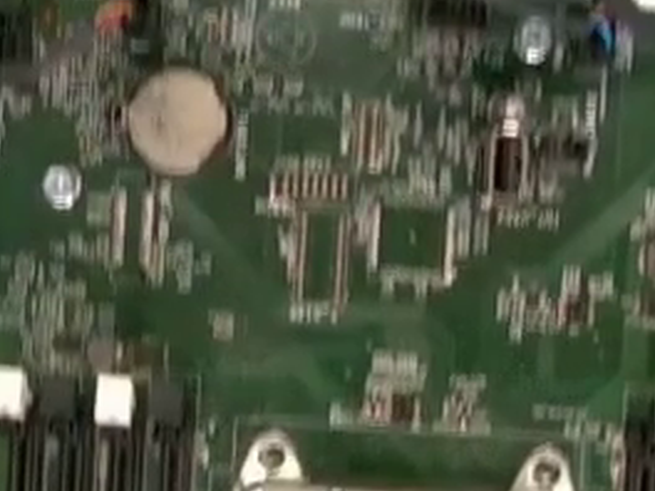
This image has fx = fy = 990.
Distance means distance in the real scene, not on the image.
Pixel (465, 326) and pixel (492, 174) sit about 3.2 centimetres from each other.
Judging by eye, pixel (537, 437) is 20.1 centimetres from the camera.
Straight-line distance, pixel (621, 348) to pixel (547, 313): 1.7 centimetres.
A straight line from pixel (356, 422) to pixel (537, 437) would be 3.7 centimetres long.
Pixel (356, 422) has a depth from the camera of 20.2 centimetres.
